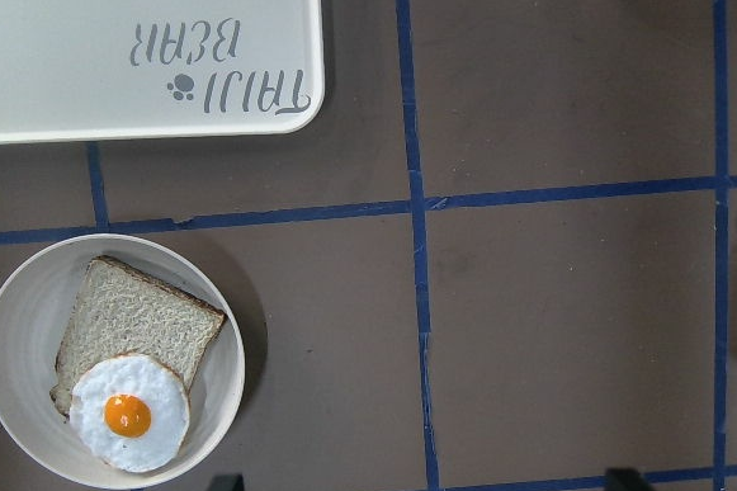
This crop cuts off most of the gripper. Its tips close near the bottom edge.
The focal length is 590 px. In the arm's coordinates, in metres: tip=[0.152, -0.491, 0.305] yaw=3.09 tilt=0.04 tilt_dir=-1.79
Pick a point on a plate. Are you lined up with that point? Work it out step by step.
Plate: pixel (13, 348)
Spot straight below the gripper: (390, 318)
Gap right in the picture ≈ -0.292 m
Gap up in the picture ≈ -0.014 m
Picture right, in the arm's axes = (cos(yaw), sin(yaw)) = (cos(3.09), sin(3.09)) = (-0.999, 0.052)
Picture up, in the arm's axes = (-sin(yaw), cos(yaw)) = (-0.052, -0.999)
Move = gap right · picture right + gap up · picture up = -0.292 · (-0.999, 0.052) + (-0.014) · (-0.052, -0.999) = (0.292, -0.001) m
Target = tip + move = (0.152, -0.491) + (0.292, -0.001) = (0.444, -0.492) m
Length of the move = √(0.292² + (-0.001)²) = 0.292 m
Lined up (within 0.02 m)? 0.292 ≥ 0.02, so no
